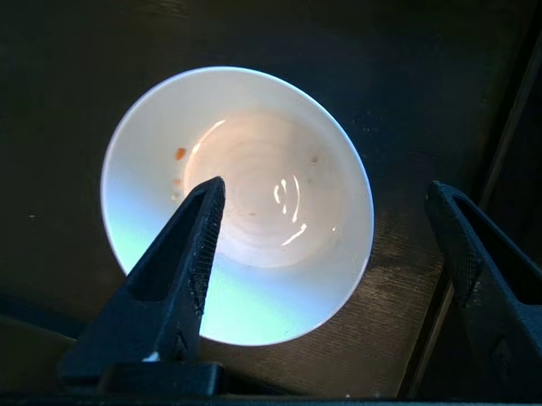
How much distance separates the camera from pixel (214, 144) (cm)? 19.9cm
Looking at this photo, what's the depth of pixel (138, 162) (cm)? 18.2cm
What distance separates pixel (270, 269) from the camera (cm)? 20.7cm
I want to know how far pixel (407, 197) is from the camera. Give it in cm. 17.8cm
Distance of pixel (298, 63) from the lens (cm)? 17.9cm
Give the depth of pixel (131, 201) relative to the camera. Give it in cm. 18.1cm
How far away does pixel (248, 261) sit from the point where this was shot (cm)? 21.0cm
